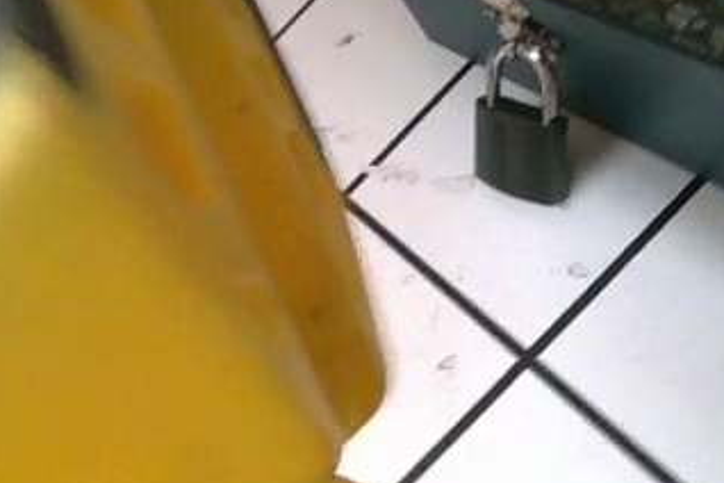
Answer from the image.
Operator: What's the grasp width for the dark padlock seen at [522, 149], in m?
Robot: 0.028 m.
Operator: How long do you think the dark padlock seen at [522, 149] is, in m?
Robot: 0.051 m.
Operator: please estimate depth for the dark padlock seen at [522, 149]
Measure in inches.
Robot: 10.9 in.
